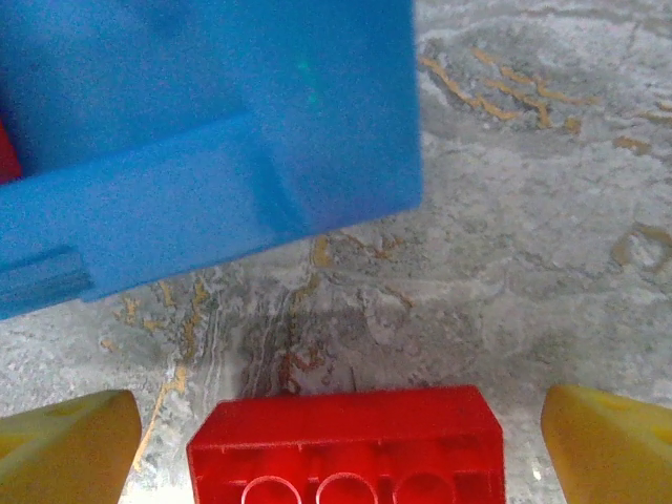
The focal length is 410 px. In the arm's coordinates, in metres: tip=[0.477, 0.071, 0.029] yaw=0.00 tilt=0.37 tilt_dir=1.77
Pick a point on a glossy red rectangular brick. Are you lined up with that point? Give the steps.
Glossy red rectangular brick: at (347, 442)
Spot straight below the gripper: (342, 407)
Offset right in the picture ≈ 0.001 m
Offset up in the picture ≈ -0.002 m
Picture right, in the arm's axes = (cos(yaw), sin(yaw)) = (cos(0.00), sin(0.00)) = (1.000, 0.000)
Picture up, in the arm's axes = (-sin(yaw), cos(yaw)) = (0.000, 1.000)
Move = offset right * picture right + offset up * picture up = 0.001 * (1.000, 0.000) + (-0.002) * (0.000, 1.000) = (0.001, -0.002) m
Target = tip + move = (0.477, 0.071) + (0.001, -0.002) = (0.478, 0.069) m
Distance to move = sqrt(0.001^2 + (-0.002)^2) = 0.002 m
Lined up (within 0.02 m)? 0.002 < 0.02, so yes
